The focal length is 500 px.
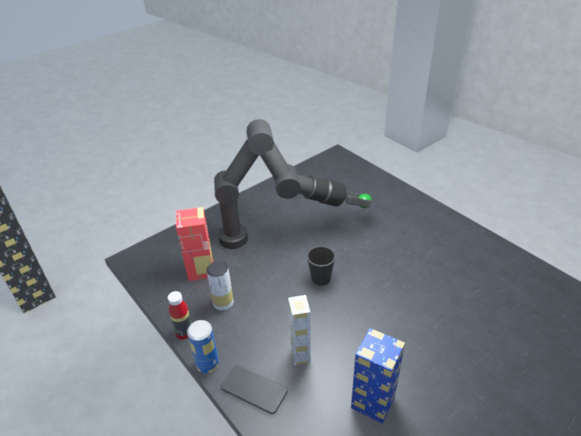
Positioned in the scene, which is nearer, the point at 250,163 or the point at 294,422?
the point at 294,422

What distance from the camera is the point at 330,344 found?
1.211 metres

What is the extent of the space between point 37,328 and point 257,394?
156.5cm

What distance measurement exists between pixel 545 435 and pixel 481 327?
0.278 m

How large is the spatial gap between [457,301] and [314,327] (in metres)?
0.382

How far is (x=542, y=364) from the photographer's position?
115.0 cm

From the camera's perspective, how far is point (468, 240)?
1472mm

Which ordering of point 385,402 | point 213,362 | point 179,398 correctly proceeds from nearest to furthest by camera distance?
1. point 385,402
2. point 213,362
3. point 179,398

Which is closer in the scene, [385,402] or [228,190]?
[385,402]

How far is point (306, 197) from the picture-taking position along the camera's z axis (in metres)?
1.374

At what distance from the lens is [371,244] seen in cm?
147.3

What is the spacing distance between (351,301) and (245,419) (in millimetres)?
407

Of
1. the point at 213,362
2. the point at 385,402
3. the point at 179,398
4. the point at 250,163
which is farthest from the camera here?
the point at 179,398

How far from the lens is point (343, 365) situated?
1.165 meters

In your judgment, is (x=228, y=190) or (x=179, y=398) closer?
(x=228, y=190)

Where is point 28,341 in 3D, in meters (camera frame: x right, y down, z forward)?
(-1.145, 0.541, 2.197)

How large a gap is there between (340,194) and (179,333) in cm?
56.2

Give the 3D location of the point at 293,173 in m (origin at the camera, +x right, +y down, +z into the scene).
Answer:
(0.007, -0.117, 1.321)

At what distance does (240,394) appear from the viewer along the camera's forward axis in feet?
3.634

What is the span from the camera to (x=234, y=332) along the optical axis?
124.7 centimetres

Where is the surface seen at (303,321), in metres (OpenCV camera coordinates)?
(0.029, 0.221, 1.071)

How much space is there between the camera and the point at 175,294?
1170 millimetres

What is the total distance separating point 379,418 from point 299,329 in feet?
0.802
